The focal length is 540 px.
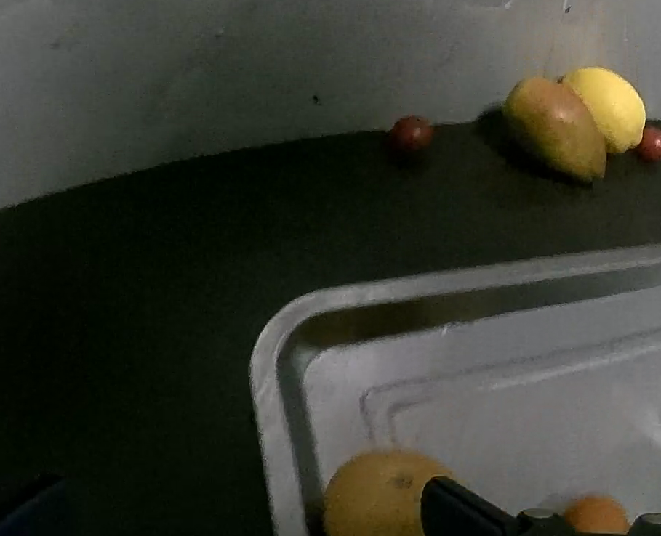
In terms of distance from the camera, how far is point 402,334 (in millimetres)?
244

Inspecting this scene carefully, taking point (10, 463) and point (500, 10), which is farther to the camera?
point (500, 10)

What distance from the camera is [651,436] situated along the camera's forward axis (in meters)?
0.22

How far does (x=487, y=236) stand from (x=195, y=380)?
0.17 m

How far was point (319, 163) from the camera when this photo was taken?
313mm

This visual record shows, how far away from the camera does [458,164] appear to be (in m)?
0.32

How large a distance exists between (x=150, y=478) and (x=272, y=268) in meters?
0.12

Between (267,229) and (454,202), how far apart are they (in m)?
0.11

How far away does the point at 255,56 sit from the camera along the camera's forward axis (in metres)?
0.27

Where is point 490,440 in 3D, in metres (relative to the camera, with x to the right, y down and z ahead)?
(0.071, 0.072, 0.216)

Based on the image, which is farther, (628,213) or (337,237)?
(628,213)

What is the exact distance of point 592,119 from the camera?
295 millimetres

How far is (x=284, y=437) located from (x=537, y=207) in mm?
204

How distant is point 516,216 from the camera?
29.6 cm

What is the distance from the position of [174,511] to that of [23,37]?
0.23 metres

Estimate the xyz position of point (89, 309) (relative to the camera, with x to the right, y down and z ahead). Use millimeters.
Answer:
(-119, 19, 245)

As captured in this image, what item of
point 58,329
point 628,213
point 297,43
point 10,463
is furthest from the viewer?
point 628,213

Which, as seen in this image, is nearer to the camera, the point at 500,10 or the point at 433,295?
the point at 433,295

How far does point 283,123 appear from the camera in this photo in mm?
314

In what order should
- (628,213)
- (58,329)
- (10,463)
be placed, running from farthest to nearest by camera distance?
1. (628,213)
2. (58,329)
3. (10,463)

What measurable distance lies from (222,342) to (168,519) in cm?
8.4

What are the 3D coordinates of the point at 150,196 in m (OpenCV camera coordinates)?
(-0.102, -0.043, 0.293)

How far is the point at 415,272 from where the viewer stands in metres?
0.27
